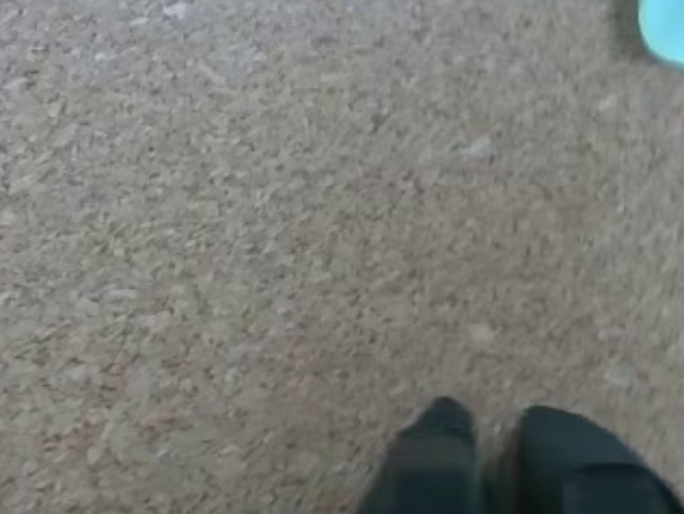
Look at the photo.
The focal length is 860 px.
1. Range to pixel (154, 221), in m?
About 0.127 m.
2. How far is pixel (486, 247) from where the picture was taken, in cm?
About 12.2 cm.
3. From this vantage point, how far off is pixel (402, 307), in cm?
About 11.6 cm.
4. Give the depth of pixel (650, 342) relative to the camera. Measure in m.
About 0.111 m.
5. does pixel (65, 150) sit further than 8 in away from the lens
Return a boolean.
False
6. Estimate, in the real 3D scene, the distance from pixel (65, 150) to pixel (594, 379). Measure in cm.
About 8.6 cm.
